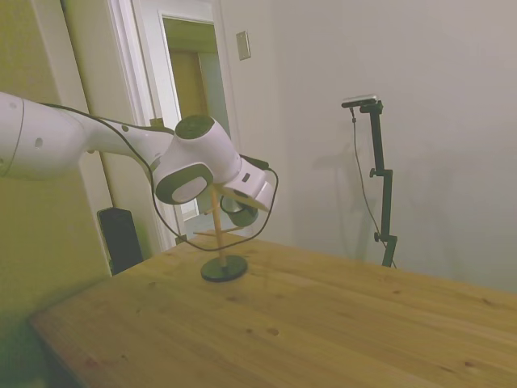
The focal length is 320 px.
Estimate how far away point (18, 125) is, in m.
0.391
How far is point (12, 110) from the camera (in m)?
0.390
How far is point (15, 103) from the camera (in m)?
0.399
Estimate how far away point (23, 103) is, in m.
0.406
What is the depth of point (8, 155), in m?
0.392
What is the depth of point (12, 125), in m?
0.386
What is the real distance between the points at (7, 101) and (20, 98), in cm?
2.3
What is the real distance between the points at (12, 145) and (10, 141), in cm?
0.6
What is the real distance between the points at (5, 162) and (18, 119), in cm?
5.6
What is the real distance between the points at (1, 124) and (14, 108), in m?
0.027
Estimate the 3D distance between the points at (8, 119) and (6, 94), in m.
0.041
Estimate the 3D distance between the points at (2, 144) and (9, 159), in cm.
2.2
